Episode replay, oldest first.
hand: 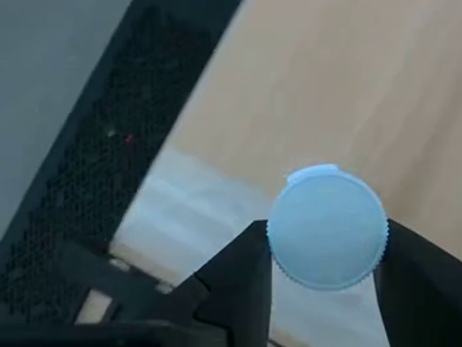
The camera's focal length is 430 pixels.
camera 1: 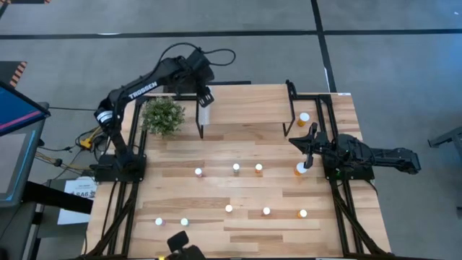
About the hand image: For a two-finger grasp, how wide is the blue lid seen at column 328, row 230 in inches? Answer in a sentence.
The width across the blue lid seen at column 328, row 230 works out to 1.0 inches.
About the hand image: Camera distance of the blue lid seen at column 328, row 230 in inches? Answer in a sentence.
The distance between the lens and the blue lid seen at column 328, row 230 is 3.6 inches.
